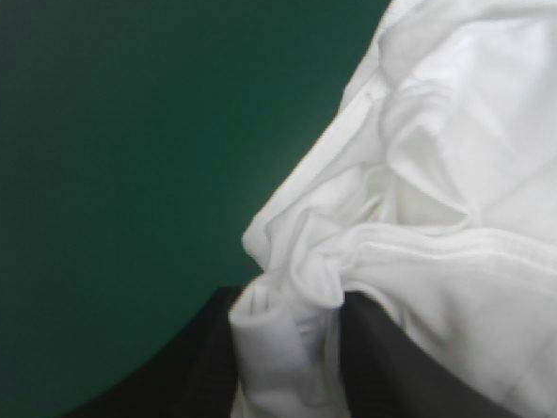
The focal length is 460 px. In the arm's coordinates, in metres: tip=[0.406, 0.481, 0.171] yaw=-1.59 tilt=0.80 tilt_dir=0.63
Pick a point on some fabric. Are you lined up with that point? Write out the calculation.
Fabric: at (436, 201)
Spot straight below the gripper: (291, 320)
Gap right in the picture ≈ 0.032 m
Gap up in the picture ≈ 0.035 m
Picture right, in the arm's axes = (cos(yaw), sin(yaw)) = (cos(-1.59), sin(-1.59)) = (-0.019, -1.000)
Picture up, in the arm's axes = (-sin(yaw), cos(yaw)) = (1.000, -0.019)
Move = gap right × picture right + gap up × picture up = 0.032 × (-0.019, -1.000) + 0.035 × (1.000, -0.019) = (0.034, -0.033) m
Target = tip + move = (0.406, 0.481) + (0.034, -0.033) = (0.440, 0.448) m
Distance to move = √(0.034² + (-0.033)²) = 0.047 m
Lined up (within 0.02 m)? 0.047 ≥ 0.02, so no
